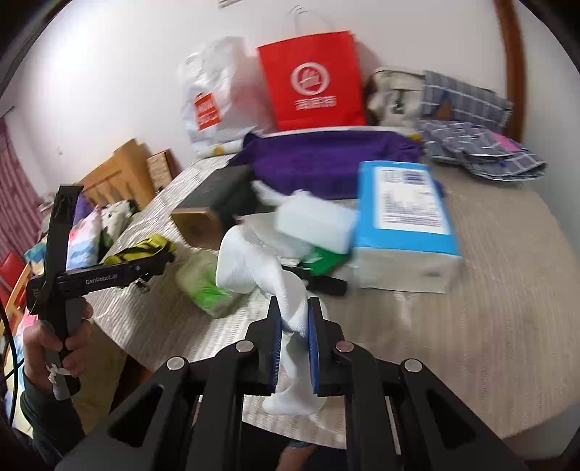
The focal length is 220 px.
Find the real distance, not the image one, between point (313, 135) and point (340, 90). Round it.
Roughly 6 inches

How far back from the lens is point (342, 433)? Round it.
Roughly 5 inches

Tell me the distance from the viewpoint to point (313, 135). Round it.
Roughly 18 inches

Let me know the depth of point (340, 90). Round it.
Roughly 17 inches

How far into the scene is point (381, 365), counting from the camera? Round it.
Roughly 3 inches

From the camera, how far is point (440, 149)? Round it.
Roughly 13 inches

